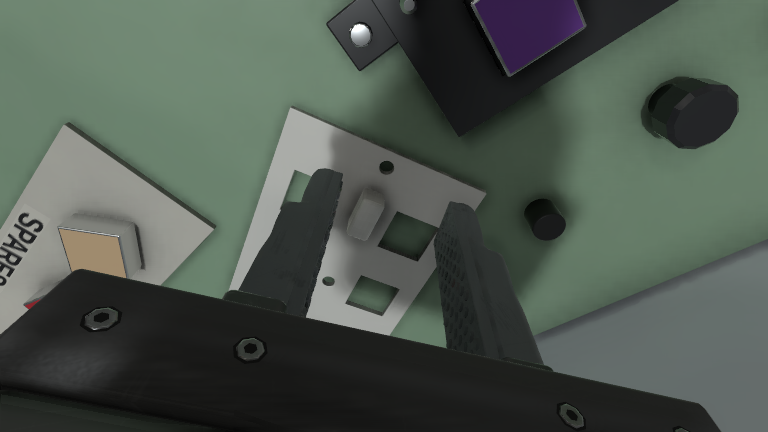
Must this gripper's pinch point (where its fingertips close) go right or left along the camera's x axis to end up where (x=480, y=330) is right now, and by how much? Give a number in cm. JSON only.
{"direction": "right", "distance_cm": 2.0}

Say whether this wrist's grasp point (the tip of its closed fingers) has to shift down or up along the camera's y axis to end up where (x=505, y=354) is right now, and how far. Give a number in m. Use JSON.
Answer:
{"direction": "down", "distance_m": 0.033}

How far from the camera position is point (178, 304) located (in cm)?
6.0

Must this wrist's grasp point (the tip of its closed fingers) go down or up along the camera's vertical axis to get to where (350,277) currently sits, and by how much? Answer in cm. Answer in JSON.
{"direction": "down", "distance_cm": 4.0}

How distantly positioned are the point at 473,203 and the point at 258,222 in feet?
0.388

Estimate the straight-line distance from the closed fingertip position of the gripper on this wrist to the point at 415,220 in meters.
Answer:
0.071

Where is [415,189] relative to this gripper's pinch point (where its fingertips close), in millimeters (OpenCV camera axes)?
(14, -11, 54)

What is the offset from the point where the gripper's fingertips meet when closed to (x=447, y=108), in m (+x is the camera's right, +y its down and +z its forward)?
(0.025, -0.044, 0.019)

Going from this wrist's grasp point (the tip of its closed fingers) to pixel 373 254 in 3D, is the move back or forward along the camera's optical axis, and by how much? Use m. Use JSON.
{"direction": "forward", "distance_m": 0.077}

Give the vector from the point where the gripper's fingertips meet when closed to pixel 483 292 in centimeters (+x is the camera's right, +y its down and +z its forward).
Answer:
(2.4, 2.3, -4.8)

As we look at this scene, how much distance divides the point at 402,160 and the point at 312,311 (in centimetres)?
12.0

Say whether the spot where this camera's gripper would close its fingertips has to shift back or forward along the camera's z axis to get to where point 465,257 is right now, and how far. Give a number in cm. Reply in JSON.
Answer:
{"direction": "back", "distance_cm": 3.4}

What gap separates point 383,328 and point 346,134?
0.445 feet

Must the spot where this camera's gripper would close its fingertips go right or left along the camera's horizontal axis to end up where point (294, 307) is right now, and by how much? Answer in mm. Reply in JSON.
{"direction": "left", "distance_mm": 21}

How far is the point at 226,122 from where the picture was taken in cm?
19.3

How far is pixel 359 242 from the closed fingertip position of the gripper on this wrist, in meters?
0.077

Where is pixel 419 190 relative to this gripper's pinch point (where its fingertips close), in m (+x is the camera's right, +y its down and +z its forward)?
(0.016, -0.011, 0.054)

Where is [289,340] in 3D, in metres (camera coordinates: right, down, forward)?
(-0.014, 0.019, 0.060)

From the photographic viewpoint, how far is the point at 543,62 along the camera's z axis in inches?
6.35

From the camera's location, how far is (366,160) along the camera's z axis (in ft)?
0.651
